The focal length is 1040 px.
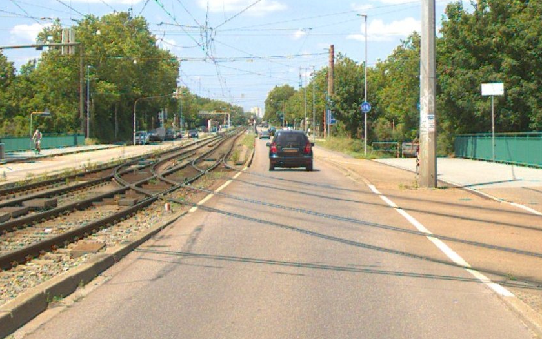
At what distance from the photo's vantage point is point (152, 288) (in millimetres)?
10333

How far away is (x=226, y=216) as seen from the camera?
1895 cm

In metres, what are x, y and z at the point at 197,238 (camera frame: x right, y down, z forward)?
(-1.05, 0.94, 15.11)

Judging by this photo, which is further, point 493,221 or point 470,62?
point 470,62

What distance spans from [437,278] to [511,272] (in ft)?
3.13

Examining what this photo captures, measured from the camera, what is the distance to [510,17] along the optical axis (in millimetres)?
54330

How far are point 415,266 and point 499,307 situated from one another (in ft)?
9.38

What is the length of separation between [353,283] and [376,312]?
1.62m

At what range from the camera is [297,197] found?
2452 centimetres

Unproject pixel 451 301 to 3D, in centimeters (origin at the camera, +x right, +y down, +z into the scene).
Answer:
(167, 116, 956)

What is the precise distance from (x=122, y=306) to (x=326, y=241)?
5968 millimetres

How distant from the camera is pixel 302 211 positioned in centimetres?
2011

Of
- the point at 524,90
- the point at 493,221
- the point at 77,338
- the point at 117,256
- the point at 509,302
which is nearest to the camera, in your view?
the point at 77,338

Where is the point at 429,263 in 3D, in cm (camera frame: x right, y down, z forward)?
(189, 106, 1238)

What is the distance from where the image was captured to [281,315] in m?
8.83

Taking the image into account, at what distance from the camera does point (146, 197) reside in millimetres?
27560

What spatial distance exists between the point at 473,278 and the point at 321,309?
2.68m

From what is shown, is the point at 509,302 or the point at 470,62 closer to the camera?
the point at 509,302

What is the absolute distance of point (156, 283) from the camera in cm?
1070

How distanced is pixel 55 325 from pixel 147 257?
15.0ft

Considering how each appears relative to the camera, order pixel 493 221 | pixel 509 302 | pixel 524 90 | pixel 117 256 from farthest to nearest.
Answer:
pixel 524 90 → pixel 493 221 → pixel 117 256 → pixel 509 302

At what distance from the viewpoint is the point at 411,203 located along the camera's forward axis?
71.4 ft

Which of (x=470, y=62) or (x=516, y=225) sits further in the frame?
(x=470, y=62)
